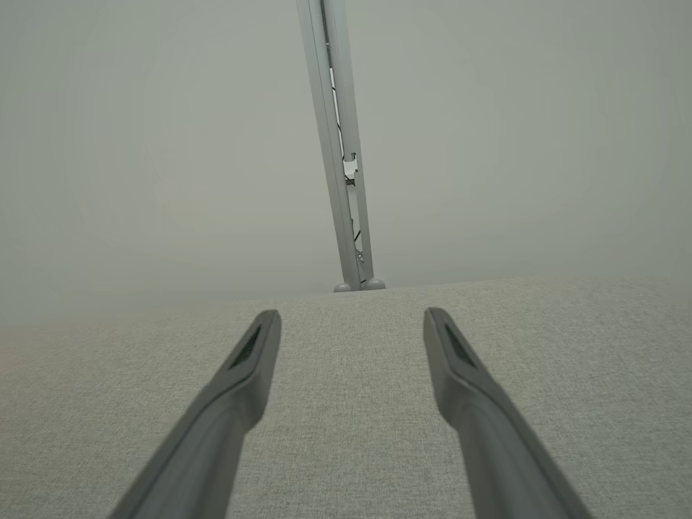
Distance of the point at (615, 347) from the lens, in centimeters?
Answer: The depth is 29.6cm.
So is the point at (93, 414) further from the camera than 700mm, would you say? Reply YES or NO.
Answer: NO
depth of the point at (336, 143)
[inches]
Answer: Its depth is about 26.3in.
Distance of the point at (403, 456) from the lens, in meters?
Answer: Close to 0.220m.
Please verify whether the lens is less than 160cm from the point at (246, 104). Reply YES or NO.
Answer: YES
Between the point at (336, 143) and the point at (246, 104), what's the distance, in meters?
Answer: Around 0.171m.
